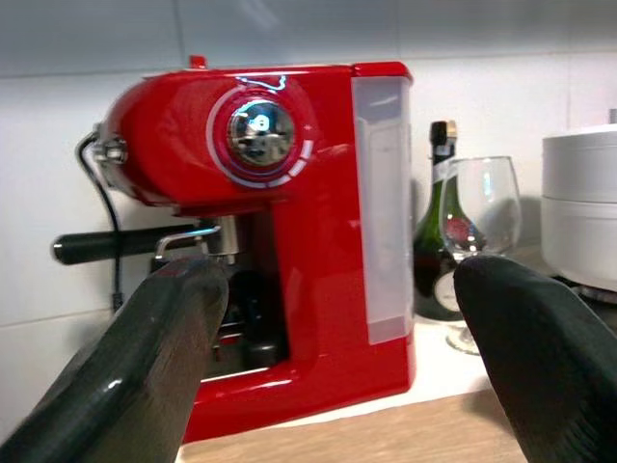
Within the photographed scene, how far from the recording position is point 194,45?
1.510 ft

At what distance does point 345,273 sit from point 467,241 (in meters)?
0.172

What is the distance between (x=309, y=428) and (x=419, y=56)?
47.4cm

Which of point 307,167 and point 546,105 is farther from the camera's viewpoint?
point 546,105

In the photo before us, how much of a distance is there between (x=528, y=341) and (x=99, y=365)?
0.072 m

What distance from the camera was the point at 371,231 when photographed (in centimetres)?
30.3

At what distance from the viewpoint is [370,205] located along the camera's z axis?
0.300 metres

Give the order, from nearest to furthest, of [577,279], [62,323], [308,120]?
[308,120] < [577,279] < [62,323]

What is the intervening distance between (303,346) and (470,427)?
0.135 m

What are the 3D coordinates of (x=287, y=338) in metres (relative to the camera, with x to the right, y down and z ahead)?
(-0.016, 0.086, 0.313)

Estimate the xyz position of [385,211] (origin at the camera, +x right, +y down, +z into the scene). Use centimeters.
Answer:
(6.0, -1.4, 30.7)

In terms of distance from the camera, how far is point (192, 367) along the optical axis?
0.249 ft

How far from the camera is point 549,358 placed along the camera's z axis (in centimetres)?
6.4

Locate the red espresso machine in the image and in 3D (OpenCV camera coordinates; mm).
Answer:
(281,221), at (-20, -6, 288)

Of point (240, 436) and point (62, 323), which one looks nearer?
point (240, 436)

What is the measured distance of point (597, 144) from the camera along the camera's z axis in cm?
38.3

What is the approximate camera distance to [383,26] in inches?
20.02

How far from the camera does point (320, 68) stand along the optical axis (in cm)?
27.4
